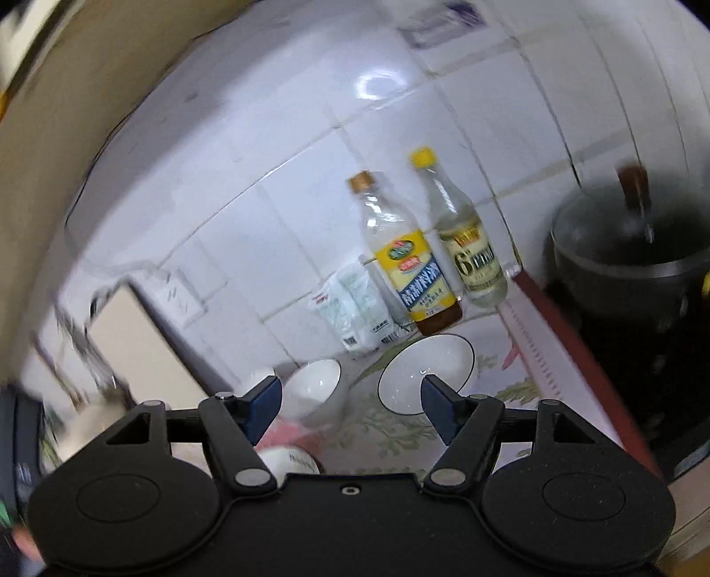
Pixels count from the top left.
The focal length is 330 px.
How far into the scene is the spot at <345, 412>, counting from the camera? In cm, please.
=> 46.8 centimeters.
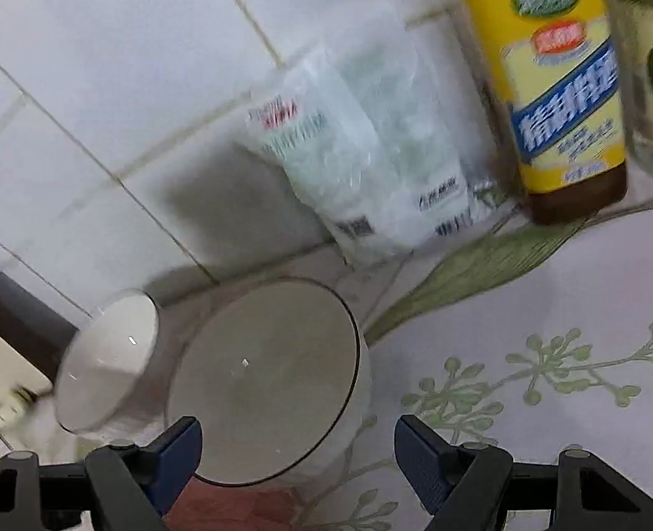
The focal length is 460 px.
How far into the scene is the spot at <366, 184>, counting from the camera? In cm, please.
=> 26.9 centimeters.
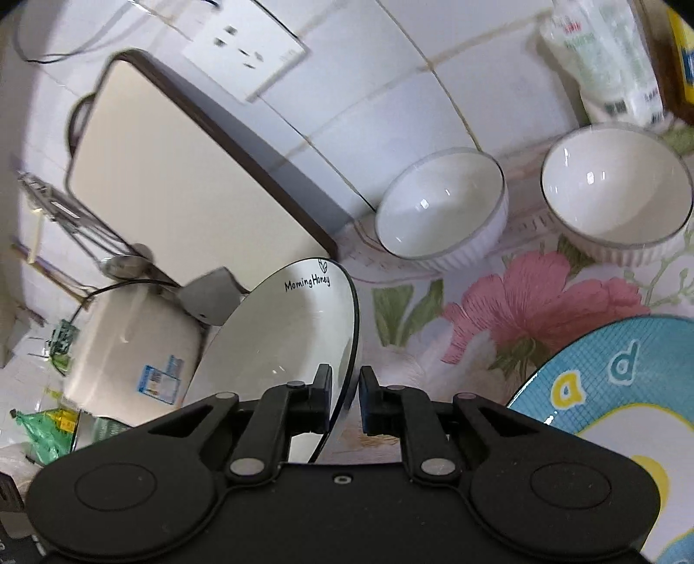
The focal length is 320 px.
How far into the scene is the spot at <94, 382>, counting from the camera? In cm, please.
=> 36.5 centimeters.
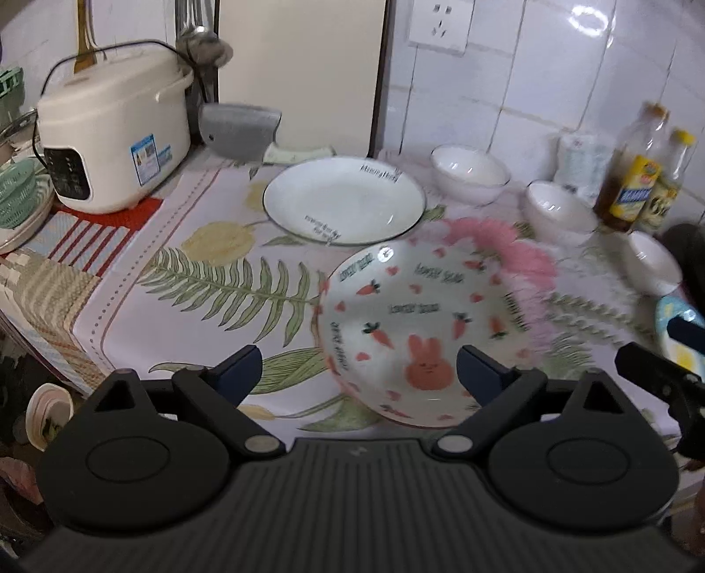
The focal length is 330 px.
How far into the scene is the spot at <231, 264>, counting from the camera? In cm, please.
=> 35.5 centimeters.
